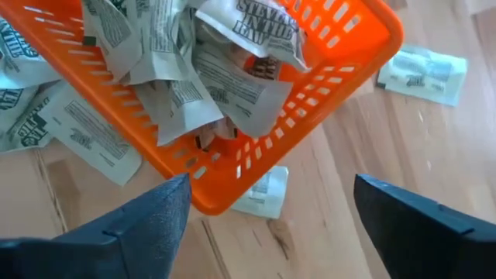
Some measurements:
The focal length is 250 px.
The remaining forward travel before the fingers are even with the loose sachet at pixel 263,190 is 4.7 centimetres.
